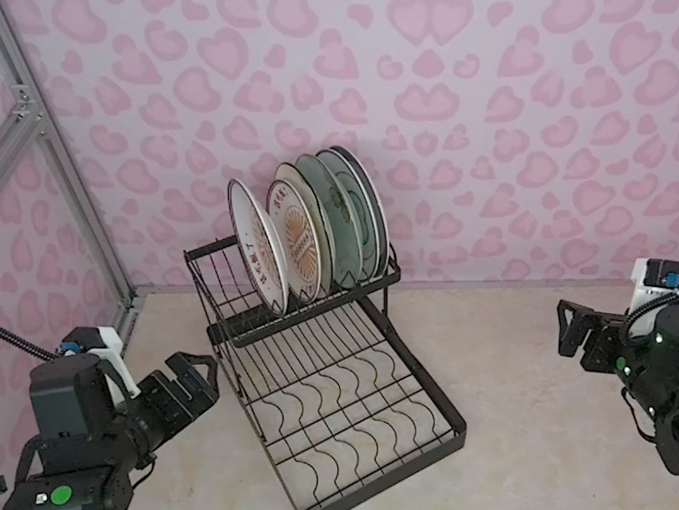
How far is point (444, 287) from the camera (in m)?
1.253
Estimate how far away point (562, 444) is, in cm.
101.5
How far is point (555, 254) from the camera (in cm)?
122.1
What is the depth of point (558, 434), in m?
1.021
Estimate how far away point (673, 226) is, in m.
1.169
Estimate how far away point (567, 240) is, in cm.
118.9
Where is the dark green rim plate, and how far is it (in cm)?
(383, 241), 85.6 cm
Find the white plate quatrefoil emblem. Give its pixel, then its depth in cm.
(370, 263), 88.4 cm
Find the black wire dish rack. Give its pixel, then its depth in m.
(359, 410), 1.035 m
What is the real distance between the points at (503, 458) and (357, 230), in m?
0.433
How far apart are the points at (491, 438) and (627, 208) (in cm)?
49.6
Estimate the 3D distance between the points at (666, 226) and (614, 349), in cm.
56.9
